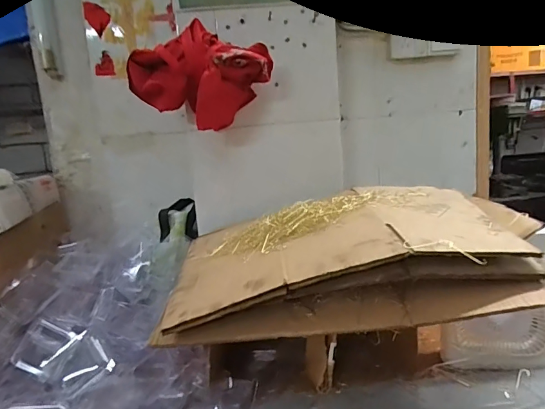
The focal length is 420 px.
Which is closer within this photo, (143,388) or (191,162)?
(143,388)

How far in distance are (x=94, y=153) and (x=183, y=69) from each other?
42.8 cm

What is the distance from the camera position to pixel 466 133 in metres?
1.099

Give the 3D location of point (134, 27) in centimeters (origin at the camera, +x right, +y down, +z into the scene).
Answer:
(-33.9, -43.5, 103.0)

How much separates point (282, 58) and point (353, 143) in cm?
29.5

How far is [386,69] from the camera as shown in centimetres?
105.9

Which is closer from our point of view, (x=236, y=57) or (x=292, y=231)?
(x=292, y=231)

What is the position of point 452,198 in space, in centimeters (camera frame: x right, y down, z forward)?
(34.0, -1.2, 79.1)

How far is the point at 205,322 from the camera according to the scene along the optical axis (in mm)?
548

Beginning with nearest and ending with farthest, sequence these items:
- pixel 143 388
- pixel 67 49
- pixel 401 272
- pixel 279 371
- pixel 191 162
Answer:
pixel 401 272, pixel 143 388, pixel 279 371, pixel 191 162, pixel 67 49

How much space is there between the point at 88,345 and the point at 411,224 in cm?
52.4

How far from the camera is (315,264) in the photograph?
55.6cm

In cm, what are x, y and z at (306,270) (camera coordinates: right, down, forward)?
(4.5, 8.7, 54.9)

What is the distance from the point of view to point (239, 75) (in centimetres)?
81.6

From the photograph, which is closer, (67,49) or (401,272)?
(401,272)

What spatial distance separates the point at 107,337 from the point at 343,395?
0.417m

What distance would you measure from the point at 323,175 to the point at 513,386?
0.538 m

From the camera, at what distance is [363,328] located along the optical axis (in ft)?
1.768

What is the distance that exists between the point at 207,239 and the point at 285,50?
443 millimetres

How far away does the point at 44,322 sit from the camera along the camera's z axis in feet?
2.285

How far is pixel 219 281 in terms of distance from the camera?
0.613 metres

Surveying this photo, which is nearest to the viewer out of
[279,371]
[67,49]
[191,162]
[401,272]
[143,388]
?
[401,272]

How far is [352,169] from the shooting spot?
3.559 ft
